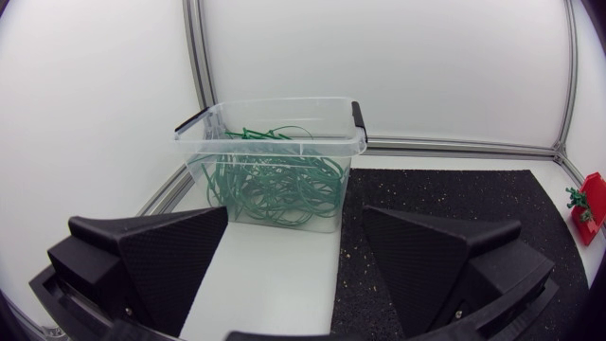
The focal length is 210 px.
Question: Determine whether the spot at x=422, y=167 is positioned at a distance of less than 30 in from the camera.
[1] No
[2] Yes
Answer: 2

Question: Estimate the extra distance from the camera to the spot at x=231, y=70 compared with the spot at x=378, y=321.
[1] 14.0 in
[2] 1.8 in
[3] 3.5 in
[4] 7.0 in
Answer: 1

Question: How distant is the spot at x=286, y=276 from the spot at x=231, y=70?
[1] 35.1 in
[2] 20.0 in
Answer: 2

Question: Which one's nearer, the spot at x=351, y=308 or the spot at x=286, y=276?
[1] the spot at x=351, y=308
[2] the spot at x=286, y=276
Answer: 1

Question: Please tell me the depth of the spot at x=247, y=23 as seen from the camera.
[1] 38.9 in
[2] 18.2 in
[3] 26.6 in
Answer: 2

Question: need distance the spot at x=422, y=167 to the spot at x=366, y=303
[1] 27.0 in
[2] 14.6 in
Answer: 2

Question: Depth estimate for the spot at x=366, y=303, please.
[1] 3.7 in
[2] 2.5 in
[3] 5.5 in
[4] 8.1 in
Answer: 4

